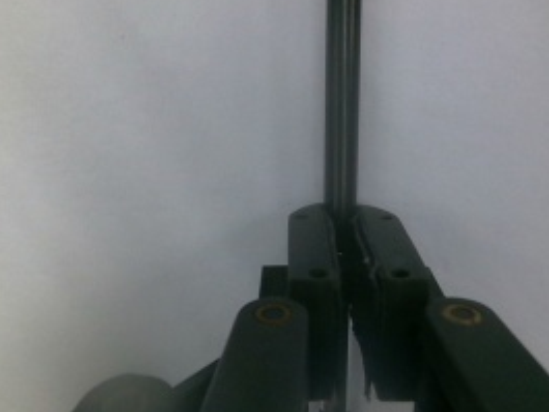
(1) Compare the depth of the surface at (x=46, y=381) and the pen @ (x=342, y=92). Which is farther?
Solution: It's the surface at (x=46, y=381).
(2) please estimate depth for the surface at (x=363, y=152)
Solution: Around 11cm.
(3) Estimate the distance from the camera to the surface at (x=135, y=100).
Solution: Depth: 11cm.
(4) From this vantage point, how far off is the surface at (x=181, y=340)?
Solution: Depth: 12cm.
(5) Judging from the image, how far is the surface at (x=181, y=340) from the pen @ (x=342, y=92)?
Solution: I get 8cm.
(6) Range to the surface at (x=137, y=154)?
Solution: Around 11cm.
